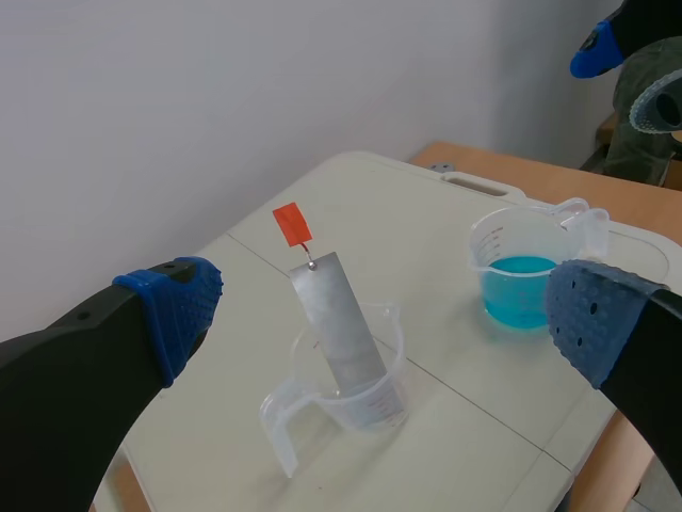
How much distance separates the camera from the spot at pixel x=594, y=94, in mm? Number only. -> 1770
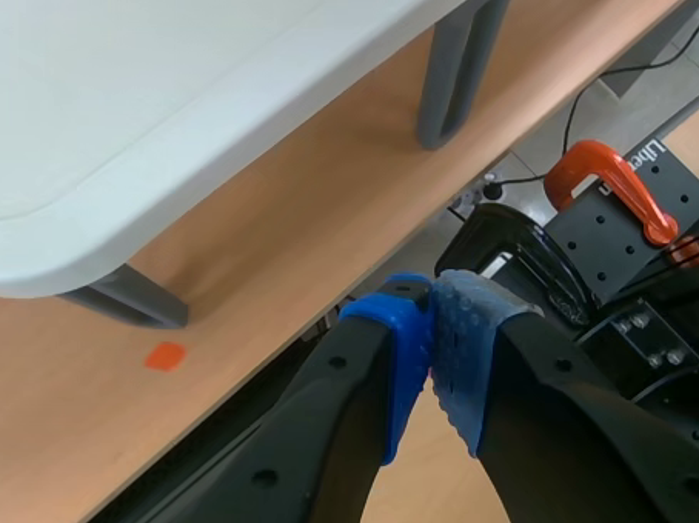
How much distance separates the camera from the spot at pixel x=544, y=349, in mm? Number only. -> 95
